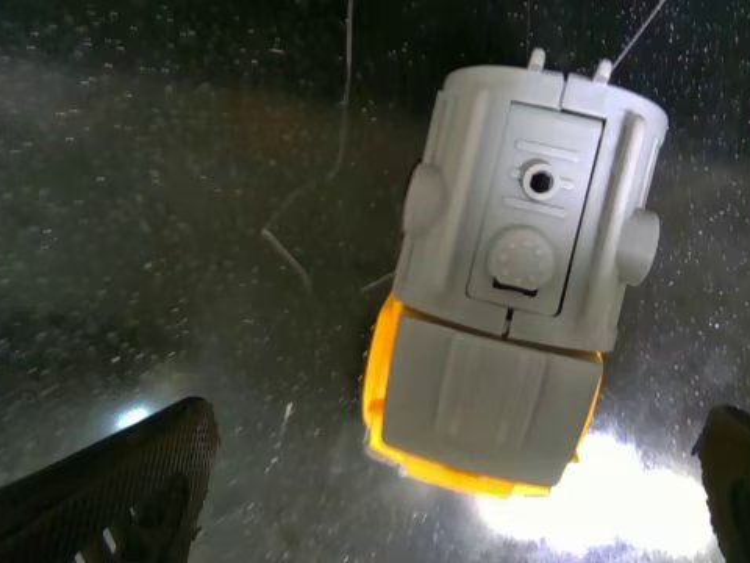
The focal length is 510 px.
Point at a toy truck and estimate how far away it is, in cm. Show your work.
Position in the image: (517, 268)
Edges: (402, 244), (621, 297)
Apparent size = sqrt((621 - 402)**2 + (297 - 244)**2) = 225 px
Physical size ~ 4.2 cm
Distance = focal length * physical size / apparent size = 510 * 4.2 / 225 = 9.5 cm
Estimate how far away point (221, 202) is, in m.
0.169
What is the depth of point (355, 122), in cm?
16.4
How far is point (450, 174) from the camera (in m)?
0.092
